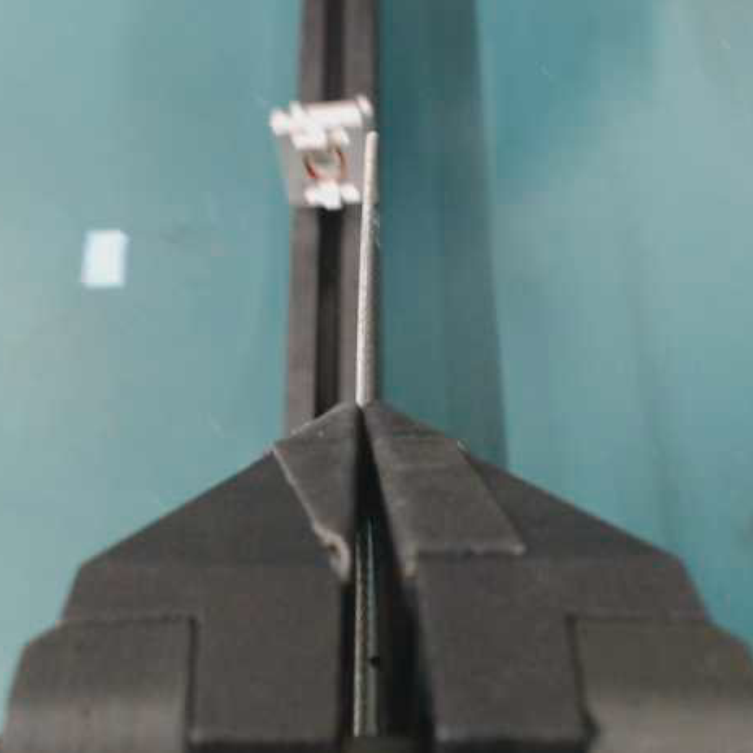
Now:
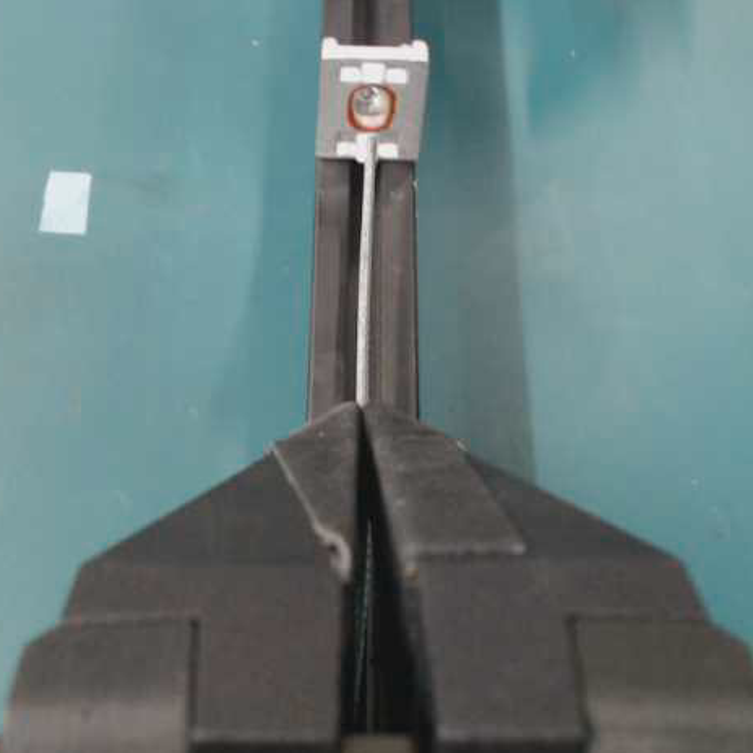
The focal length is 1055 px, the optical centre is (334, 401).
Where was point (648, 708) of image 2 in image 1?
on the gripper
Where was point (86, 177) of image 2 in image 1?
[121, 237]
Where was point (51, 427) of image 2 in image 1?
[101, 452]
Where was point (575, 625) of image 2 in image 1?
on the gripper
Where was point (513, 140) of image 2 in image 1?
[487, 159]
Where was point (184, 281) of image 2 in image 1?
[205, 318]
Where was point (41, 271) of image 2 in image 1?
[88, 322]
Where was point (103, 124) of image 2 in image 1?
[132, 189]
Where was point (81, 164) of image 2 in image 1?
[116, 226]
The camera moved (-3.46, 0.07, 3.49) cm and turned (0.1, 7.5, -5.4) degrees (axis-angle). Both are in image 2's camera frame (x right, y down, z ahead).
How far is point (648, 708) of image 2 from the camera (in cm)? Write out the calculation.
Same point in image 1: it moves with the camera, so can't triangulate
Depth: about 7.1 cm
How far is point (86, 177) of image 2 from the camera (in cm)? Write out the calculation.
Same point in image 1: (121, 237)
Lens distortion: small
Corrected for the turn = (121, 237) rotated by (-0.1, -7.5, 5.4) degrees = (-10, 207)
Disparity in x = -10 - 86 = -96 px
Pixels from centre = -10 - 334 = -344 px
Depth = (focal length * move right - pixels from centre * move ahead) / disparity = (1055 * (-3.46) - (-344) * 3.49) / (-96) = (-3650.3 - (-1200.56)) / (-96) = -2449.74 / (-96) = 25.5 cm
